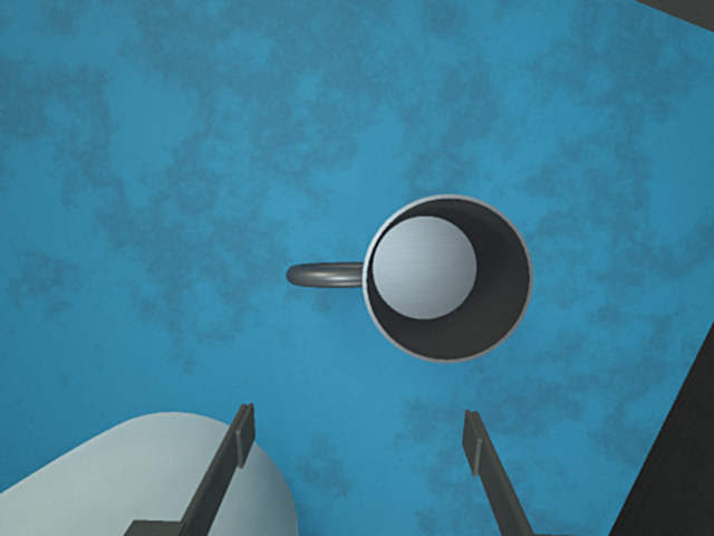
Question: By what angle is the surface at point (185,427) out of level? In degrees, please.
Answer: 83 deg

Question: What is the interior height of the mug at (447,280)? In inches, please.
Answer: 2.6 inches

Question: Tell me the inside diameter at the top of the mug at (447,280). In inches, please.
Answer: 2.8 inches

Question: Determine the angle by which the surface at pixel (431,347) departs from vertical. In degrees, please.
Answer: 2 deg

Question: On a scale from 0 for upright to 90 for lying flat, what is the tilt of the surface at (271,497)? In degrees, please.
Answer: 6 deg

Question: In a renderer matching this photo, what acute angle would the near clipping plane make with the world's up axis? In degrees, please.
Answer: 85 deg

